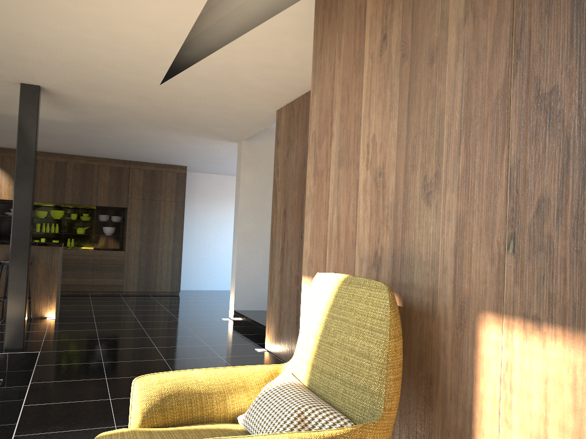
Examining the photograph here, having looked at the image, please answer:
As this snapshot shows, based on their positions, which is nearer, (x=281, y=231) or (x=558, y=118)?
(x=558, y=118)

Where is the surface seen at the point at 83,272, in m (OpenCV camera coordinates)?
(-4.07, 0.90, 9.86)

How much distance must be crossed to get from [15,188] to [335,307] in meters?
4.40

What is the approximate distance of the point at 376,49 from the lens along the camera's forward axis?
2.28 m

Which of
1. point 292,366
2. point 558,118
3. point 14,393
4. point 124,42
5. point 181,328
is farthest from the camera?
point 181,328

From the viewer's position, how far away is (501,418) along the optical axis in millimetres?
1510

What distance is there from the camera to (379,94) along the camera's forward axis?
2238mm

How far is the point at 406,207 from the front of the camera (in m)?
2.00

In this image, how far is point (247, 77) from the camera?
15.2ft

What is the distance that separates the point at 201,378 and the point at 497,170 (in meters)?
1.35

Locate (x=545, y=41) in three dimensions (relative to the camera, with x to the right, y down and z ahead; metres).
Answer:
(0.72, -0.52, 1.44)

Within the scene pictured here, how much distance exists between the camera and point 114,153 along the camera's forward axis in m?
9.41

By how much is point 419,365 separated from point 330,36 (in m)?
1.77

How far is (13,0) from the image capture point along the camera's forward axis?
3.29 meters

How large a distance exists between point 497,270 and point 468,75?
67 centimetres

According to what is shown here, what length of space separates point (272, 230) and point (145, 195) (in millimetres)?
5479

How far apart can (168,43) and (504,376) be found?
3419 mm

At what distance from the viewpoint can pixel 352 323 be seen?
1791mm

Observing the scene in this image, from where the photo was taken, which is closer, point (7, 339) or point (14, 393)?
point (14, 393)

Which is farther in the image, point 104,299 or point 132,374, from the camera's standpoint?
point 104,299

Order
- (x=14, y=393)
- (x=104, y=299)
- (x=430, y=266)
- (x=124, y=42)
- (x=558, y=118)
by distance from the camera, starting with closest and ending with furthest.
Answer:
(x=558, y=118), (x=430, y=266), (x=124, y=42), (x=14, y=393), (x=104, y=299)

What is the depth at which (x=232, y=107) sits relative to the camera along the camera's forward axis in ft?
18.8

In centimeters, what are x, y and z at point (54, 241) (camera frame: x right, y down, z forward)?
(-471, 30, 1004)
